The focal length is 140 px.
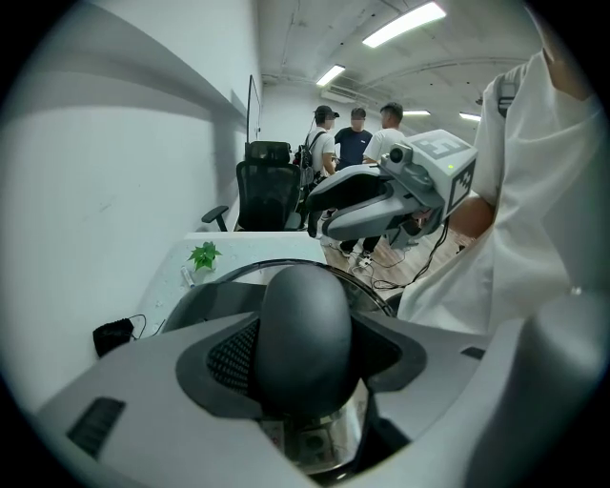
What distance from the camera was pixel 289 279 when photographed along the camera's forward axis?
0.112 metres

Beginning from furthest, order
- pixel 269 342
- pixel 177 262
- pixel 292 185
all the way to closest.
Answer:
1. pixel 292 185
2. pixel 177 262
3. pixel 269 342

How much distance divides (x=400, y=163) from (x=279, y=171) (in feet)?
3.416

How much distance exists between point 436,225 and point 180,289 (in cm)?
60.4

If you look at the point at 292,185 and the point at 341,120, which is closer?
the point at 292,185

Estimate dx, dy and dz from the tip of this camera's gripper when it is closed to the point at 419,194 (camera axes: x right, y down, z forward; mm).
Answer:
(108, -102, 8)

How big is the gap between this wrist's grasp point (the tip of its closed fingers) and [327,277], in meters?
0.028

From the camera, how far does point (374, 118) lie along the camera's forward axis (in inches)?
134.89

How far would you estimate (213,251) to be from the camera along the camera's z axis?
0.418 metres

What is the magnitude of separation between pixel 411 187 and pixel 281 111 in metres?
4.989

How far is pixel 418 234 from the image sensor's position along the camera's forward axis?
0.142 metres

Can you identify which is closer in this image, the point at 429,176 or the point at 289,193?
the point at 429,176

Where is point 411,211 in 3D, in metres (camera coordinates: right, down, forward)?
(0.100, -0.030, 0.115)

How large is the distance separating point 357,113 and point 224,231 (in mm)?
1944

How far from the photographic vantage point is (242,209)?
1.126m

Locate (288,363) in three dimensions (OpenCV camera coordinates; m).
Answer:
(-0.010, 0.073, 0.072)

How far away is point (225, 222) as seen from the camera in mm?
1416

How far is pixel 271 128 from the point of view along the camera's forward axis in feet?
11.419

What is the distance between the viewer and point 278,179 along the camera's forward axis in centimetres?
104.4

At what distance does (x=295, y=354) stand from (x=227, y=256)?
50.7 cm

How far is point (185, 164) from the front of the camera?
609 mm

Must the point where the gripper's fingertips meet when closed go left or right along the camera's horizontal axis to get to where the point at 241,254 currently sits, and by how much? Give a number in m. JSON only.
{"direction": "left", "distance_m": 0.248}

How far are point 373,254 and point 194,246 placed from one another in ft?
6.276

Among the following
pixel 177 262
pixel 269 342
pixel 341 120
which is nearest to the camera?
pixel 269 342

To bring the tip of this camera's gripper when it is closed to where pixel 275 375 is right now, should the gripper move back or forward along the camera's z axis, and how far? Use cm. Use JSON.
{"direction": "back", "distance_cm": 4.2}

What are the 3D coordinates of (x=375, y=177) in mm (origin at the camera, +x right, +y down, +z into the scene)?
(83, -77, 151)

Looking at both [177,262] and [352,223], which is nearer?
[352,223]
